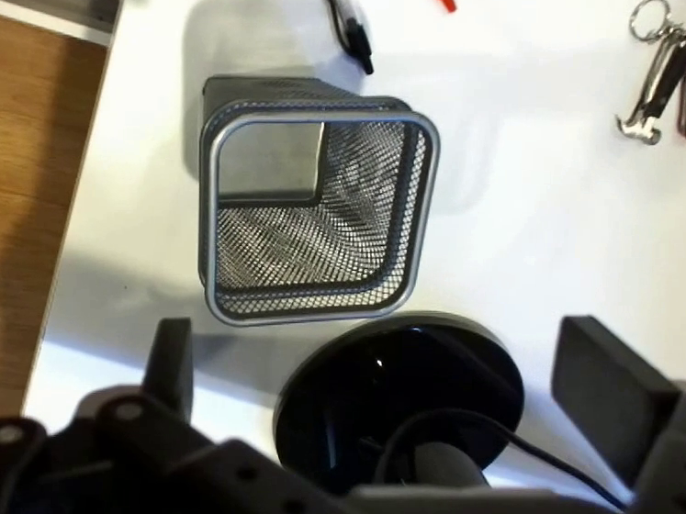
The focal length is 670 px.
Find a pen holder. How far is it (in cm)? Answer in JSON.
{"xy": [318, 156], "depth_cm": 41.2}
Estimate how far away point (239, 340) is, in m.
0.474
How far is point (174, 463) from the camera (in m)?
0.095
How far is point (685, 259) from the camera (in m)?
0.517
